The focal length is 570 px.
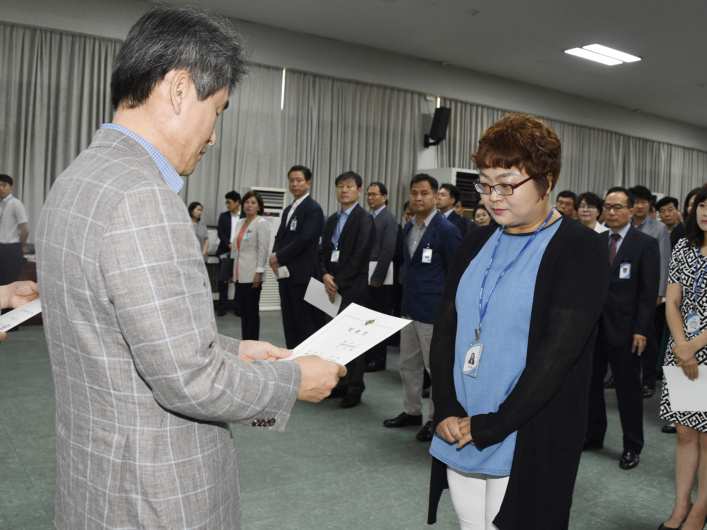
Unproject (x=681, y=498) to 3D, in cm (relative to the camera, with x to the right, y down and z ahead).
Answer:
(140, 100, 246)

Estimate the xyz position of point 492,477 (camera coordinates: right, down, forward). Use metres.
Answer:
(0.37, 0.56, 1.53)

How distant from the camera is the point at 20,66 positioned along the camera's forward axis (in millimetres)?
7098

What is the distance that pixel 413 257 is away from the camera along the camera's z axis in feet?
12.4

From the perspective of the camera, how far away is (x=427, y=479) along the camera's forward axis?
2.94 meters

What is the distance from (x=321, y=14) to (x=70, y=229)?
300 inches

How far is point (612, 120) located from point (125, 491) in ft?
43.0

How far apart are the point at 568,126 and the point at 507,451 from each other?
1137 centimetres

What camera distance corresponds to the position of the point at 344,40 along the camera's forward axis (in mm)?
8914

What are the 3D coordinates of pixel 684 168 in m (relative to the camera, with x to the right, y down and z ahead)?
(7.84, -2.28, 13.64)

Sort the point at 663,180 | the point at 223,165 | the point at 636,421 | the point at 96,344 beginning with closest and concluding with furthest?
the point at 96,344
the point at 636,421
the point at 223,165
the point at 663,180

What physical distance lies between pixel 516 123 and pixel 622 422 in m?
2.47

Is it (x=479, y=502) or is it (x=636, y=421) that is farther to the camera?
(x=636, y=421)

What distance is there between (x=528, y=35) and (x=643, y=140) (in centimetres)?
627

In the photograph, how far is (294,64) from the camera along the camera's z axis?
8.71 meters

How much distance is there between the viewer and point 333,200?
30.5 ft

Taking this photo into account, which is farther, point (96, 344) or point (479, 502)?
point (479, 502)

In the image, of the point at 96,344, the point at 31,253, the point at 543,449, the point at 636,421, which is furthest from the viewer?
the point at 31,253

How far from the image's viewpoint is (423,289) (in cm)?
367

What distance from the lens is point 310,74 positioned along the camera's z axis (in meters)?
8.95

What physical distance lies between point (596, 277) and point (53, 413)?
347 centimetres

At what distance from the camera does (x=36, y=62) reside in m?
7.16
